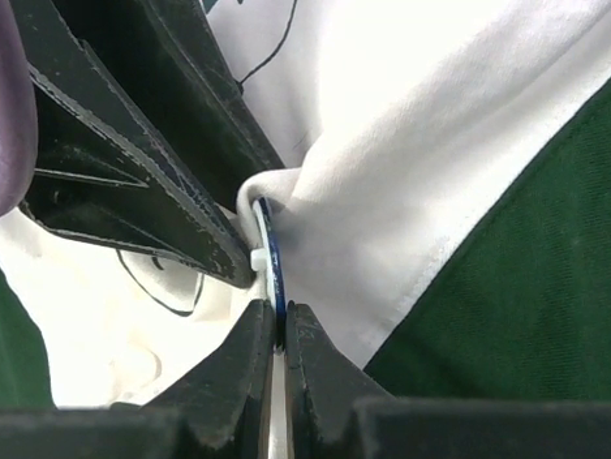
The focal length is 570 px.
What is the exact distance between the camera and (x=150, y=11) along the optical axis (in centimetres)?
16.0

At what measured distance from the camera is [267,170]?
17.0 cm

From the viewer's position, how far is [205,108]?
0.542 ft

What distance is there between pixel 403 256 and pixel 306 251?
30 millimetres

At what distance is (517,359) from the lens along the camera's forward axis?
15.4 cm

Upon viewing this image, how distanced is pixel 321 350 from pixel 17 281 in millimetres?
259

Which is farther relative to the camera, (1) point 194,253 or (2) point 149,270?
(2) point 149,270

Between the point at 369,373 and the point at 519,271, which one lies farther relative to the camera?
the point at 369,373

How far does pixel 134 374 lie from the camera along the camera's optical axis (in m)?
0.247

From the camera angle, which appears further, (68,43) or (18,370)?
(18,370)

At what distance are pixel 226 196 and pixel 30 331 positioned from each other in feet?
0.651

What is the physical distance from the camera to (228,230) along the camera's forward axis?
6.16 inches

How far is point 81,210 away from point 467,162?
4.64 inches

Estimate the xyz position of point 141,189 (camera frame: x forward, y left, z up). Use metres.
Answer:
(0.156, 0.046, 0.011)

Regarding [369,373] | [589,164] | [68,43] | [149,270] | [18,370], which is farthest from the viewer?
[18,370]

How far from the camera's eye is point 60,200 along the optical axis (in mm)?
175

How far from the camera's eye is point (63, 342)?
11.25 inches

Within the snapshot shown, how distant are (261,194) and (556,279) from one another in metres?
0.083

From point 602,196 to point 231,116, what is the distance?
4.04 inches

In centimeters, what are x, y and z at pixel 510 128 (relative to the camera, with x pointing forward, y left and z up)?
(16.1, -5.7, 2.8)

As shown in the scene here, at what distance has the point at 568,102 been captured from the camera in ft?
0.502

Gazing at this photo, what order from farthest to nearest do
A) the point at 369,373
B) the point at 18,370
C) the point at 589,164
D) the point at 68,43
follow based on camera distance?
1. the point at 18,370
2. the point at 369,373
3. the point at 589,164
4. the point at 68,43

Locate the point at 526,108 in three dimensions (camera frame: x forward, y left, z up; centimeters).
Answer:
(15.8, -6.1, 3.3)
